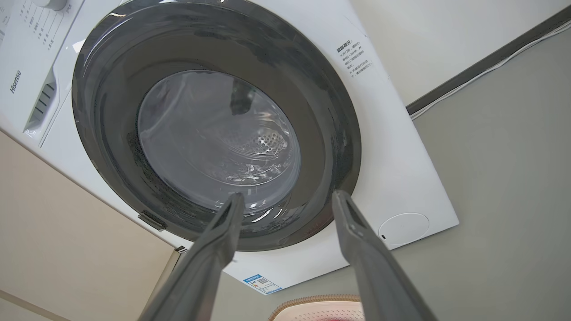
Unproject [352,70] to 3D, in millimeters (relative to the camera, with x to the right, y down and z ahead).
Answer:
(89, -119, 289)

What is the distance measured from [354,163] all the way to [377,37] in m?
0.408

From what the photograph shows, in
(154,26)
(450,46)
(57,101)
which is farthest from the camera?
(450,46)

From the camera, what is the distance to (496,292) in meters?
0.380

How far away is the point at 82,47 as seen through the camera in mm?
267

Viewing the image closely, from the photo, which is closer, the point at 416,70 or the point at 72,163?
the point at 72,163

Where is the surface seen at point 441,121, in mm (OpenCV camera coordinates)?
(465, -116, 641)

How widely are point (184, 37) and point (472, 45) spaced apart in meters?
0.700

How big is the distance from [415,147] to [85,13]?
0.527 m

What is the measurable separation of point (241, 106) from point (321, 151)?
0.507 ft

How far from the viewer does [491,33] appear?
53.9 cm

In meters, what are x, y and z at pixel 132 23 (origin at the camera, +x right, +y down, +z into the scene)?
(-0.181, -0.163, 0.252)

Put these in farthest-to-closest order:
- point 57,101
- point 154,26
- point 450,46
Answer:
1. point 450,46
2. point 57,101
3. point 154,26

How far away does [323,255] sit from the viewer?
546 mm

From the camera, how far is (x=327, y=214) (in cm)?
40.7

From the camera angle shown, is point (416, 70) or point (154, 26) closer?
point (154, 26)

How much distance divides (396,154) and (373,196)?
0.103 metres

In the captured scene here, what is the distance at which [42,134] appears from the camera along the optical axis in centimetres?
39.2

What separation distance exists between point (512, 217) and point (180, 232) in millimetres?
708

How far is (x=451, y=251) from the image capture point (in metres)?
0.474

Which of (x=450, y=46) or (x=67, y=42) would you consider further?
(x=450, y=46)

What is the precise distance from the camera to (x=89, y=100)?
31.4 cm

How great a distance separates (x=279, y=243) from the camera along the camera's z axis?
475 mm
